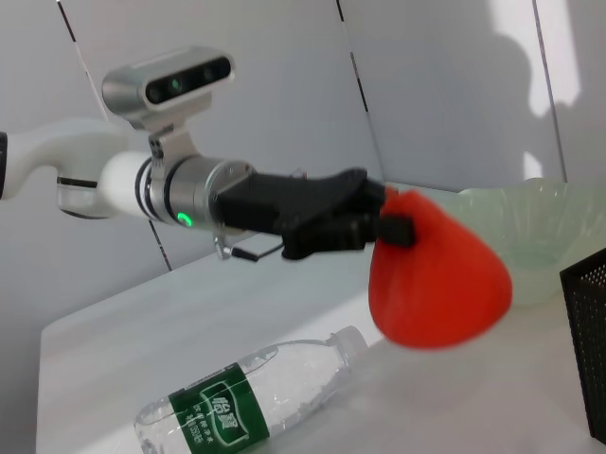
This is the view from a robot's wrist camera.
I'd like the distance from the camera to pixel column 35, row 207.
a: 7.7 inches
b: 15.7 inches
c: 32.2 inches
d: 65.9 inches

c

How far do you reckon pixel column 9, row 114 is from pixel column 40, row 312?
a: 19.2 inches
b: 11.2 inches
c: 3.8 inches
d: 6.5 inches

b

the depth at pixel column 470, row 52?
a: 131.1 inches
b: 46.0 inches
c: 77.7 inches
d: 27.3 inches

d

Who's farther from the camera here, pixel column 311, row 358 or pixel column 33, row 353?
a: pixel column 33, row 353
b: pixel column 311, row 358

a

